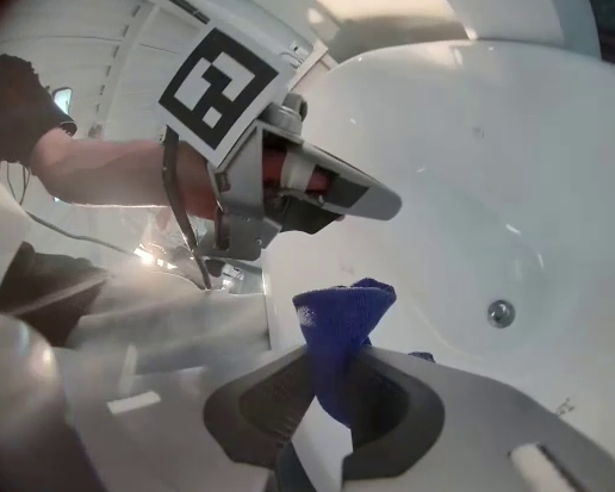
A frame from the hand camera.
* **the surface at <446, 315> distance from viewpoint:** 39.3 centimetres.
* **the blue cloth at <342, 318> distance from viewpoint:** 9.4 centimetres.
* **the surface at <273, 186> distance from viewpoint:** 12.4 centimetres.
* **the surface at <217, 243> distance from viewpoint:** 15.7 centimetres.
